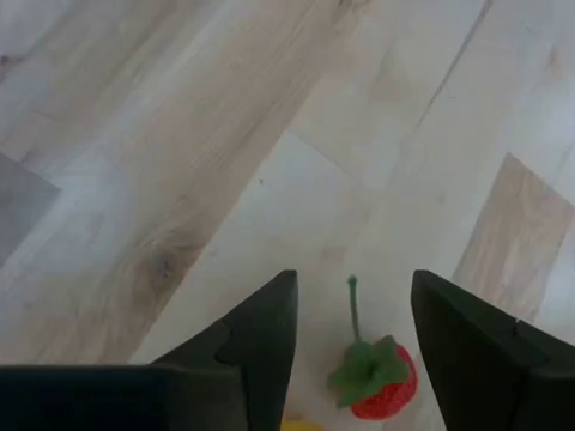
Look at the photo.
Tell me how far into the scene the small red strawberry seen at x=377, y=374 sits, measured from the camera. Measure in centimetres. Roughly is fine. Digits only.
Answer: 12
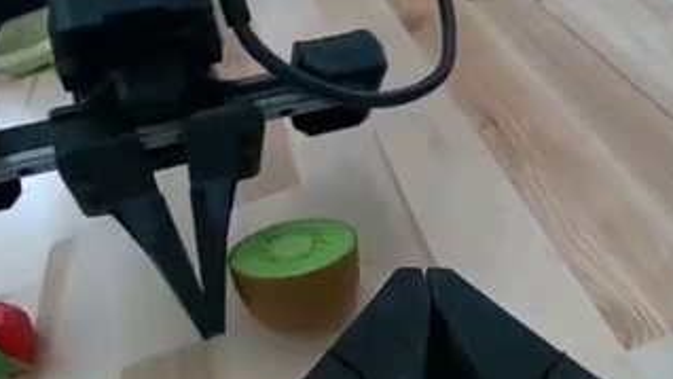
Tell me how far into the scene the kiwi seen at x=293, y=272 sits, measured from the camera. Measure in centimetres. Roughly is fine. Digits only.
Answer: 24
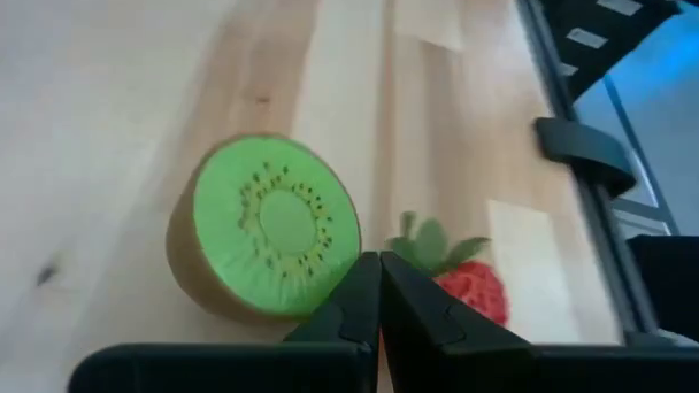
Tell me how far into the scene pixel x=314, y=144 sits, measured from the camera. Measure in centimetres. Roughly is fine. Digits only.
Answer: 15
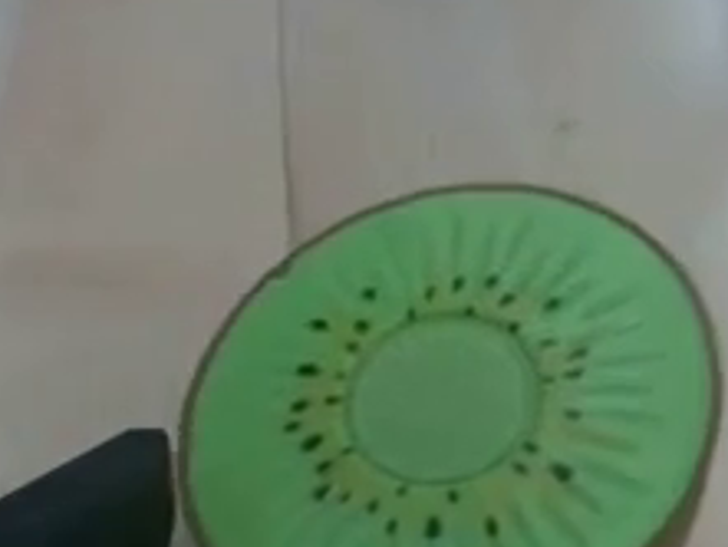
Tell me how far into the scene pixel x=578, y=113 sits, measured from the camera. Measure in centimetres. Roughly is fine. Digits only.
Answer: 19
